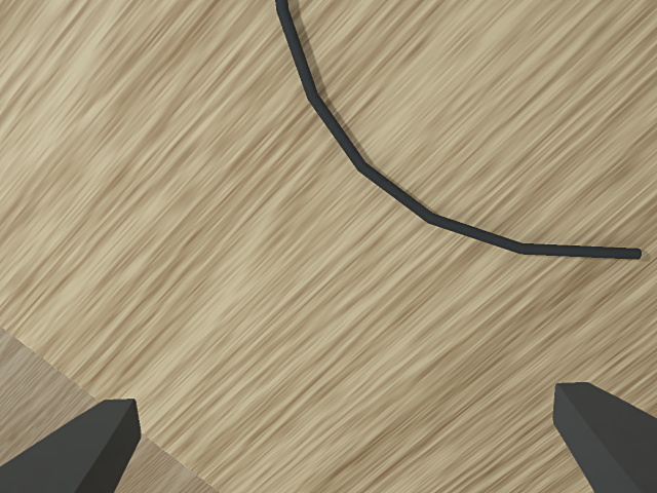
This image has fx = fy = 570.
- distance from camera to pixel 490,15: 19.6 cm.
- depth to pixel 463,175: 21.3 cm.
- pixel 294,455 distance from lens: 25.2 cm.
